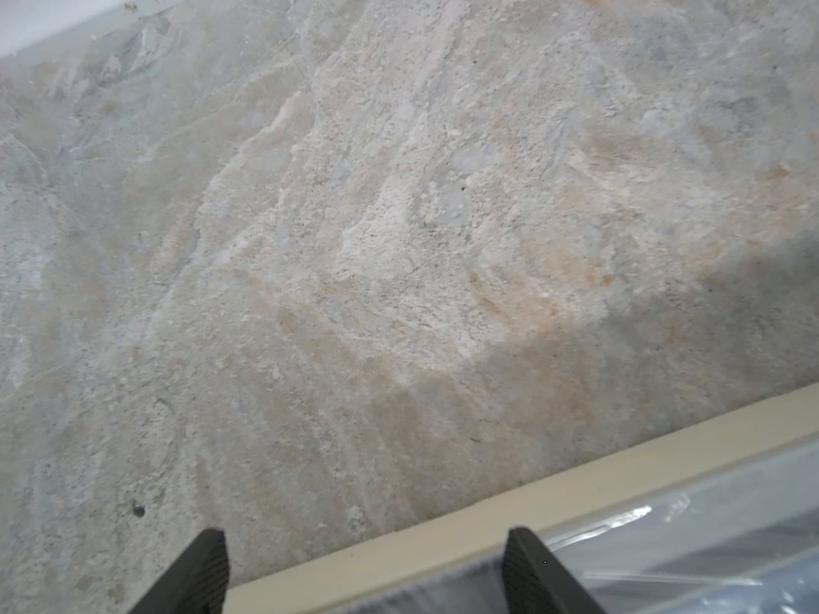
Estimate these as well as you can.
the plastic wrap near (787, 601) horizontal offset from tool tip: right 14.0 cm
jaw tips to the plastic wrap near (787, 601) forward along the tool axis: 2.1 cm
